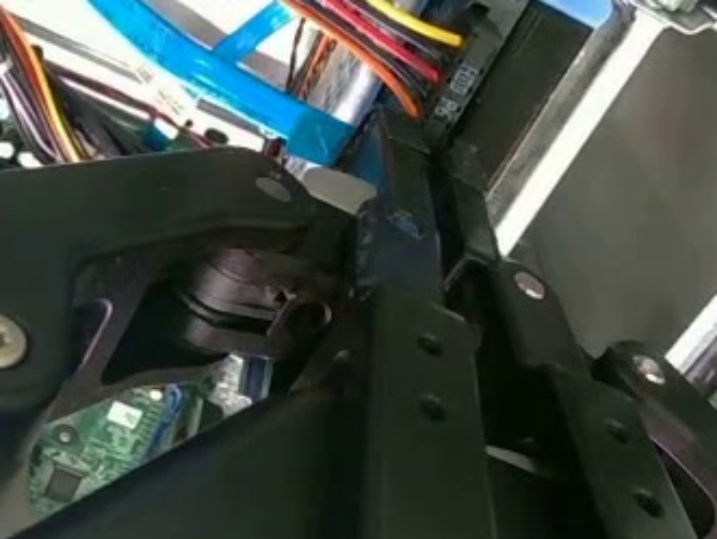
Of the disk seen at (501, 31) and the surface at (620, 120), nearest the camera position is the disk seen at (501, 31).
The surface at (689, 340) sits 17 cm from the camera.
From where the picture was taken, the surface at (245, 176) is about 11 cm away.
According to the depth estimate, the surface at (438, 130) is 16 cm from the camera.
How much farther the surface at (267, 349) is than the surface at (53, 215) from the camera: 3 cm.
